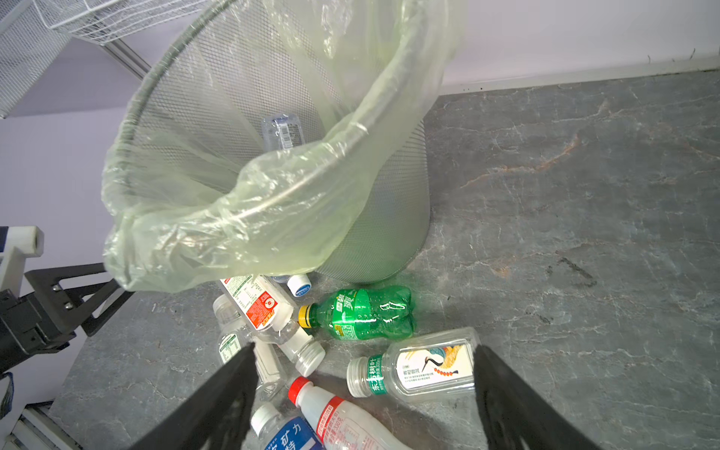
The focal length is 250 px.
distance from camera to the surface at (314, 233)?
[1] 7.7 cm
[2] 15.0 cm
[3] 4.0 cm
[2] 15.0 cm

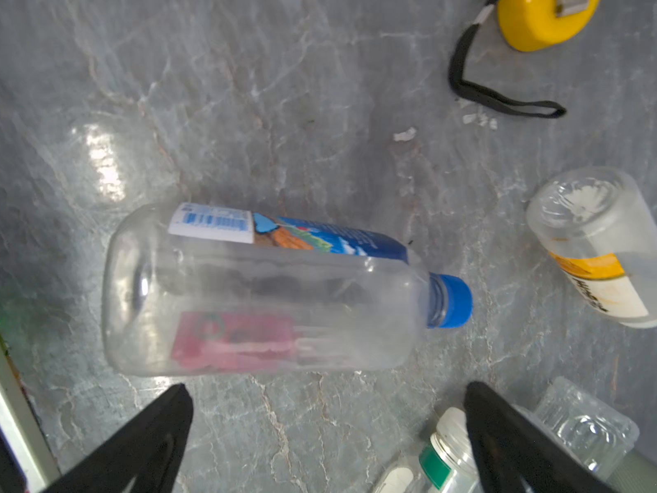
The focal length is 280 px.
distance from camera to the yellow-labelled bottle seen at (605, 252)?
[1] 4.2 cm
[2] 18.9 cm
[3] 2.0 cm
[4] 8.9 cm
[2] 18.9 cm

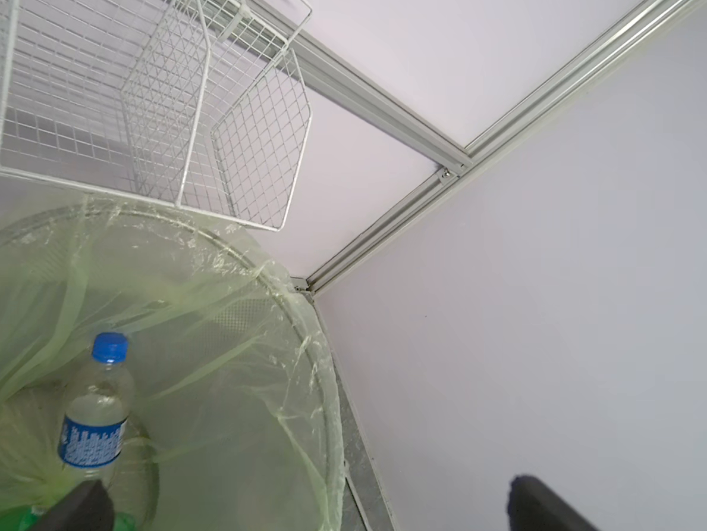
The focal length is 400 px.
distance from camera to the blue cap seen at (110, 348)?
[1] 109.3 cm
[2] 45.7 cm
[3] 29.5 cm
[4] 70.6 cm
[3] 29.5 cm

